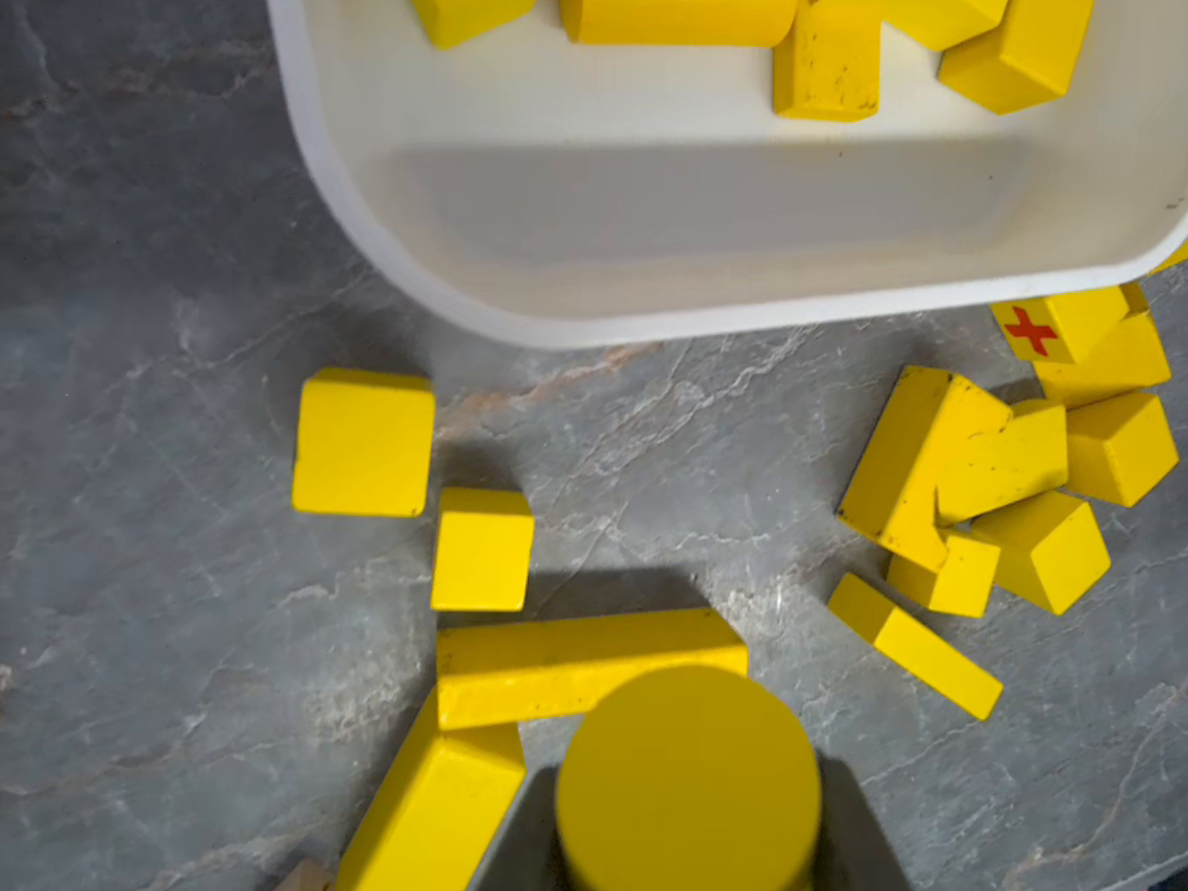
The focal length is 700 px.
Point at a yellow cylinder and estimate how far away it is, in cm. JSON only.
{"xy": [688, 867], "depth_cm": 7.0}
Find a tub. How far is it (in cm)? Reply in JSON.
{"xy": [315, 117], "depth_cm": 12.6}
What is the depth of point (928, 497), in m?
0.23
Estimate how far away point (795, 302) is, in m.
0.16
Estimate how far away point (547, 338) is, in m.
0.14
